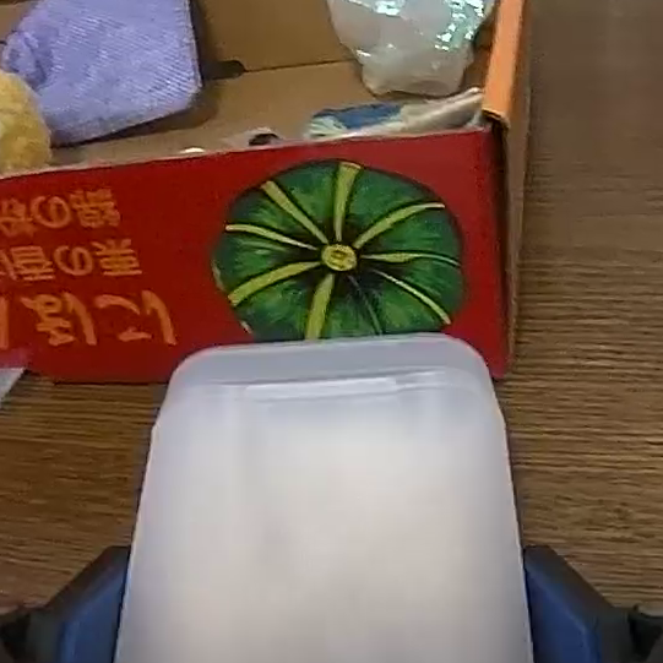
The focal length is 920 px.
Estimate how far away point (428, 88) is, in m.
0.353
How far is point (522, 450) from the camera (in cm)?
20.9
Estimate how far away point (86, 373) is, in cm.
25.3
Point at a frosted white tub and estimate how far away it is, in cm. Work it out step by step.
Pixel: (322, 570)
Opposite edges: (127, 574), (524, 576)
Apparent size = √((524 - 127)² + (576 - 574)²) = 397 px
True size ≈ 5.3 cm
Distance = focal length · true size / apparent size = 920 · 5.3 / 397 = 12.3 cm
